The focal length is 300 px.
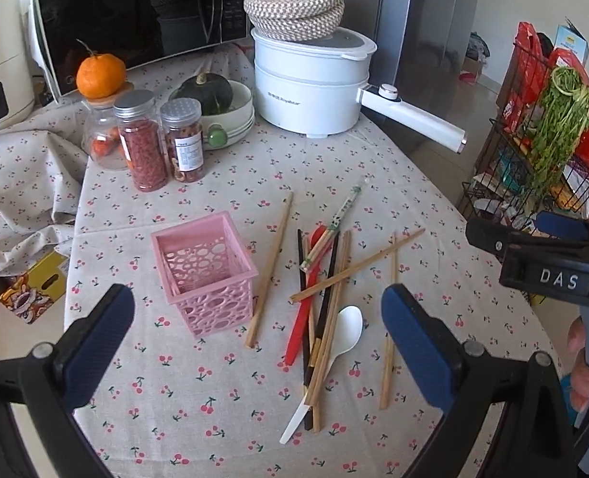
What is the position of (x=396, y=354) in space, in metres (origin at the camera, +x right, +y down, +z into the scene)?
(0.115, 0.130, 0.298)

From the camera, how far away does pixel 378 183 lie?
47.4cm

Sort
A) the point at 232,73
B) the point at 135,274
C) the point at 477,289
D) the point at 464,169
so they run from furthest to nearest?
the point at 464,169, the point at 232,73, the point at 477,289, the point at 135,274

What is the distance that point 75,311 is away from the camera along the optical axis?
0.899ft

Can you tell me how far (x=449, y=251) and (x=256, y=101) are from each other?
47.5 cm

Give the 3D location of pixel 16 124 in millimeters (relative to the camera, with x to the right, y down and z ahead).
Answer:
(-520, -201, 336)

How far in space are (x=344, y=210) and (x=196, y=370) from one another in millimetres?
283

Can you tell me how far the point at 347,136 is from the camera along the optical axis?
0.55 metres

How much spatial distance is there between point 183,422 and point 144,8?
0.64 metres

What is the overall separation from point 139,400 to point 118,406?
0.03m

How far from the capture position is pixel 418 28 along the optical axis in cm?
52.2

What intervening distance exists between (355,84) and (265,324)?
1.341ft

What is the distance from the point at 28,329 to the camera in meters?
0.49

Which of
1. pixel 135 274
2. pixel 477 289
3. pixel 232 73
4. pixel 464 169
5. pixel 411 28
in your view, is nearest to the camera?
pixel 135 274

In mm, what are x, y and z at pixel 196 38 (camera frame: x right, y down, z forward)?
(-199, -425, 494)

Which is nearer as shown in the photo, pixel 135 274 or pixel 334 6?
pixel 135 274

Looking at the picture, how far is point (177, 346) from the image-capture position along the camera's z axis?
0.28 meters

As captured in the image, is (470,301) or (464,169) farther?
(464,169)

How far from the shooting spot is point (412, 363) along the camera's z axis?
0.09m

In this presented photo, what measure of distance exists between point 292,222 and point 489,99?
2.42m

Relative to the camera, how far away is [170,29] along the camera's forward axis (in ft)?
1.44

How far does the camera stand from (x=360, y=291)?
346 mm

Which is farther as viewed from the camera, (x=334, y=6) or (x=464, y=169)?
(x=464, y=169)
